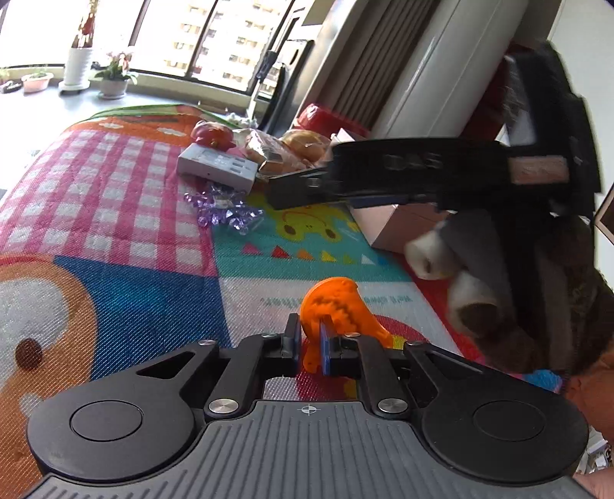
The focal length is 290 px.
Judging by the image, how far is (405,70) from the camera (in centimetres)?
96.5

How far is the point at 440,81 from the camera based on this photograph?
0.861 metres

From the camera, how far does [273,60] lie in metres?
1.939

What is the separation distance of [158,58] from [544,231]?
312.6 centimetres

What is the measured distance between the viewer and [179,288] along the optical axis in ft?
0.498

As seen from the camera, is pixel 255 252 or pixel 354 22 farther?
pixel 354 22

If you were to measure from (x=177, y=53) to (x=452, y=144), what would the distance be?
3.037m

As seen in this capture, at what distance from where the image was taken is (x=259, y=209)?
255 mm

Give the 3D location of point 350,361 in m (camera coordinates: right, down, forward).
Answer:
(0.014, 0.037, 0.093)

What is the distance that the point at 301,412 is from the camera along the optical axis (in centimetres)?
6.1

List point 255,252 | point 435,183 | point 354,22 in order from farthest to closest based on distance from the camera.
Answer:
point 354,22 → point 255,252 → point 435,183

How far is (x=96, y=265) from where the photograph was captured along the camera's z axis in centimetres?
13.0

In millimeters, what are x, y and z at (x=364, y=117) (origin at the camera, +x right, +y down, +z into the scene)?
(233, -589, 1132)

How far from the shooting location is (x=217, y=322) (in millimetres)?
149

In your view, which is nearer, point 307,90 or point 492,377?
point 492,377

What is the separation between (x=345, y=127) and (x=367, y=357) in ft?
2.967

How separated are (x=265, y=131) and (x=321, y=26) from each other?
0.693 meters

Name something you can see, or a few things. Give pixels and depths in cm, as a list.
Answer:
- orange toy [338,307]: 12.7 cm
- mat [115,215]: 16.3 cm
